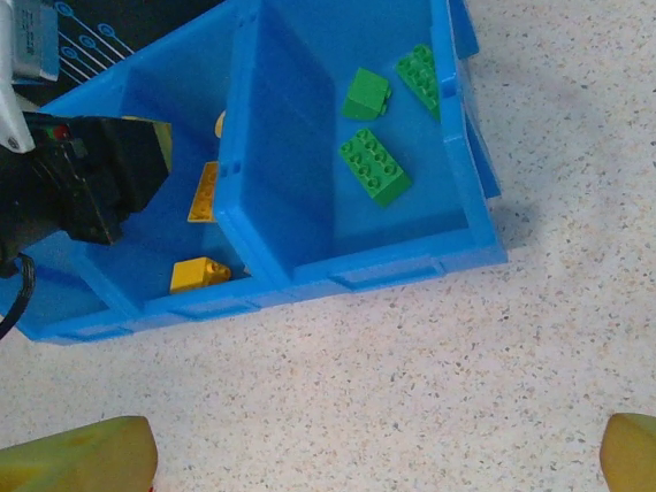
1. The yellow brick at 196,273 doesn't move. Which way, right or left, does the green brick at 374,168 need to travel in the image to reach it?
left
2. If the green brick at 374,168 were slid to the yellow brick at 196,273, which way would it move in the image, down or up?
down
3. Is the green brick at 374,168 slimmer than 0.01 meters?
no
